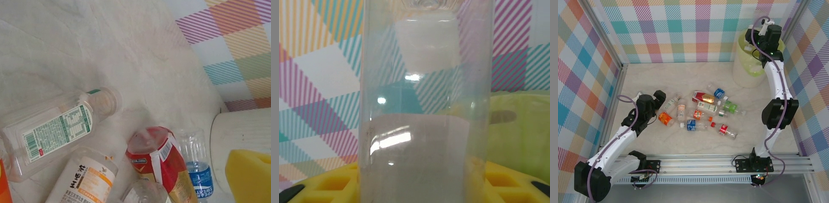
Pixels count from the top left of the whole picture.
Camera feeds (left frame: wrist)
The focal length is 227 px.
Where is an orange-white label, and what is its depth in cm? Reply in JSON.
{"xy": [79, 185], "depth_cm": 22.8}
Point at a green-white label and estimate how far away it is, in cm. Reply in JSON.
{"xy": [53, 133], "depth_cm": 20.5}
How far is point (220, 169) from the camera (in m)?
0.56
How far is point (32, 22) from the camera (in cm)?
27.5
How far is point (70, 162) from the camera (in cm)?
25.5
